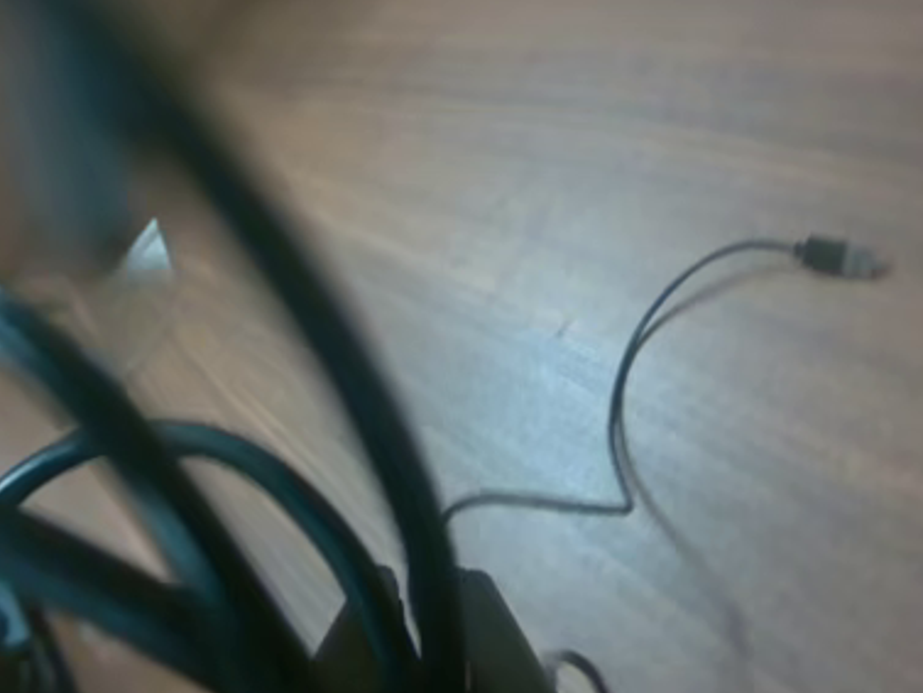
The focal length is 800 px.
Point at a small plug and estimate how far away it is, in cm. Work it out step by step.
Pixel: (828, 255)
Edges: (794, 249), (887, 267)
Size in pixels = sqrt((887 - 794)^2 + (267 - 249)^2) = 95 px
Physical size: about 4.2 cm
Distance from the camera = focal length * physical size / size in pixels = 800 * 4.2 / 95 = 35.4 cm
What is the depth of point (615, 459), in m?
0.39
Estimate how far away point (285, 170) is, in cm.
70.4
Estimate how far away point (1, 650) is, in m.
0.52
